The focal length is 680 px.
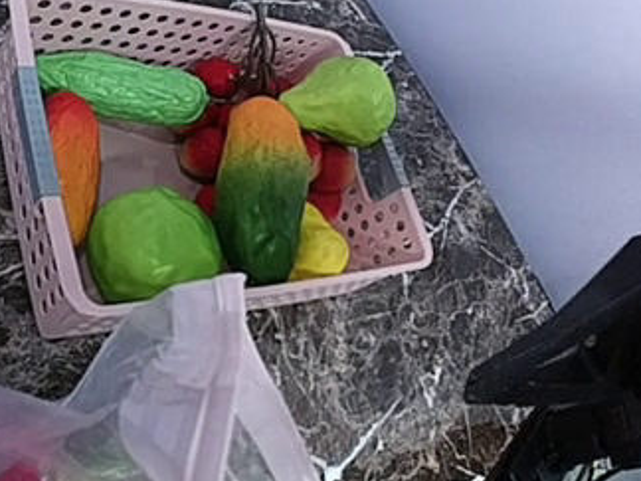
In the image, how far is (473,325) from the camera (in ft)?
2.169

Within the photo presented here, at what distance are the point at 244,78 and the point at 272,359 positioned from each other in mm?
209

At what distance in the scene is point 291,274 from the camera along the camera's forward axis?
1.430 feet

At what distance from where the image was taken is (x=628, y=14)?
2.250ft

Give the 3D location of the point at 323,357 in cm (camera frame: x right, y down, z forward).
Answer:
(0.3, 8.9, 51.4)

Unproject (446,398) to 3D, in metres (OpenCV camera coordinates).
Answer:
(0.114, 0.140, 0.591)

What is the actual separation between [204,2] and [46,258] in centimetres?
33.6

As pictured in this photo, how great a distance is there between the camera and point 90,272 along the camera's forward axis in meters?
0.379

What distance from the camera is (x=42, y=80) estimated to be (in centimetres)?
40.7

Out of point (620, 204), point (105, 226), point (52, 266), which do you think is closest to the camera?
point (52, 266)

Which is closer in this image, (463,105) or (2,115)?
(2,115)

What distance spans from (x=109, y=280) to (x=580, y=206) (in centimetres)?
60.9

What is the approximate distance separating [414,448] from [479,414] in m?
0.103

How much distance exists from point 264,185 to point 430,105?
0.431m

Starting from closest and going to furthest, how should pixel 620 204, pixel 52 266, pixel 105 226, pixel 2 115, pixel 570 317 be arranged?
pixel 570 317 < pixel 52 266 < pixel 105 226 < pixel 2 115 < pixel 620 204

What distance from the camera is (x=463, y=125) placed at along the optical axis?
0.846 m

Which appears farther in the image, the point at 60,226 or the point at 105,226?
the point at 105,226

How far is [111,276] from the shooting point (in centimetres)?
36.2

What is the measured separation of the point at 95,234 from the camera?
0.368m

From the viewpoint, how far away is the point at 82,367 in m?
0.381

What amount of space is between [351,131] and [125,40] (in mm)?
173

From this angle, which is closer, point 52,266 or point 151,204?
point 52,266

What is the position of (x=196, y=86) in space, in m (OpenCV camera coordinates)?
(-0.083, -0.105, 0.448)
